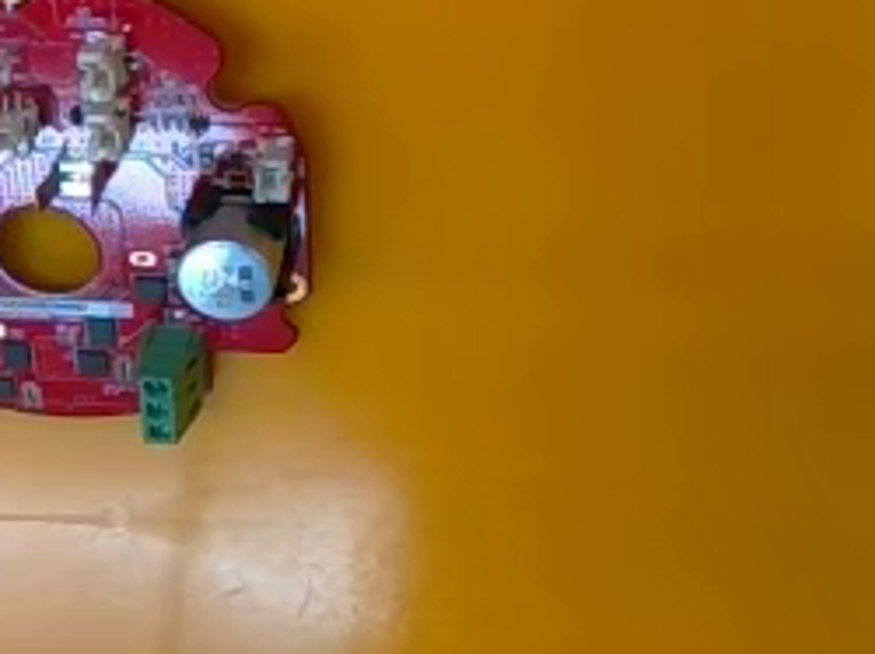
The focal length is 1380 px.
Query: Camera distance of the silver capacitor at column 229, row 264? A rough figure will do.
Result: 9 in
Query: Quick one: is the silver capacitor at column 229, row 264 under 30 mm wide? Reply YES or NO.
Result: YES
